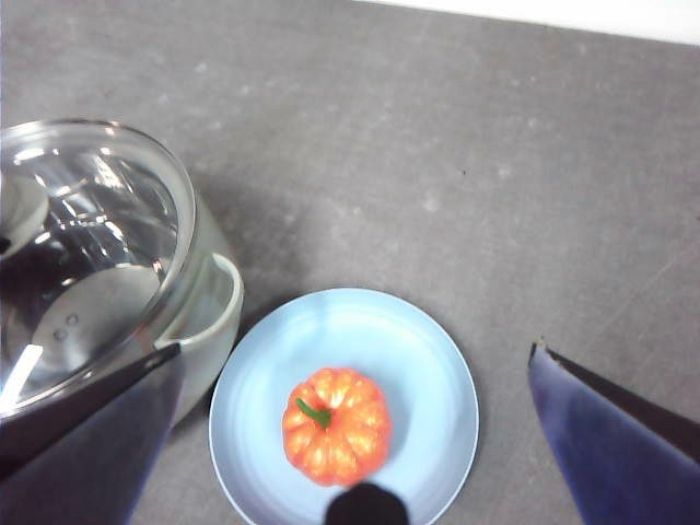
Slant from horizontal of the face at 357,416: 3°
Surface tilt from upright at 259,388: 74°
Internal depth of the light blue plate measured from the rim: 0.9 inches
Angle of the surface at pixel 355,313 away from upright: 52°
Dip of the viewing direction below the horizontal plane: 57°
